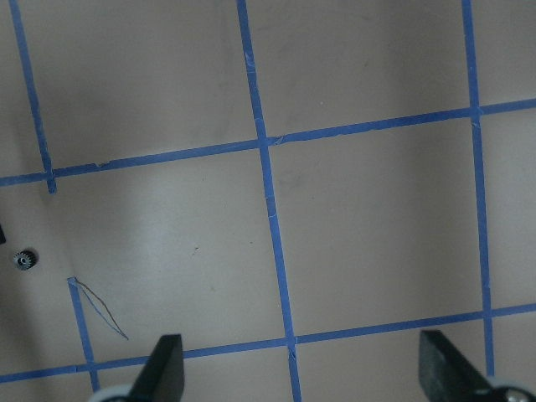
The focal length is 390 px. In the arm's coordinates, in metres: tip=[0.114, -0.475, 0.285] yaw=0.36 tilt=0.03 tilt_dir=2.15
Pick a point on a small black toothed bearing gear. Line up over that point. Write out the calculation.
Small black toothed bearing gear: pixel (25, 260)
Where the gripper would land: (282, 230)
Gap right in the picture ≈ -0.298 m
Gap up in the picture ≈ -0.027 m
Picture right, in the arm's axes = (cos(yaw), sin(yaw)) = (cos(0.36), sin(0.36)) = (0.936, 0.352)
Picture up, in the arm's axes = (-sin(yaw), cos(yaw)) = (-0.352, 0.936)
Move = gap right * picture right + gap up * picture up = -0.298 * (0.936, 0.352) + (-0.027) * (-0.352, 0.936) = (-0.269, -0.130) m
New position = tip + move = (0.114, -0.475) + (-0.269, -0.130) = (-0.155, -0.605) m
Distance to move = sqrt((-0.269)^2 + (-0.130)^2) = 0.299 m
Lined up before the move (within 0.02 m)? 0.299 >= 0.02, so no
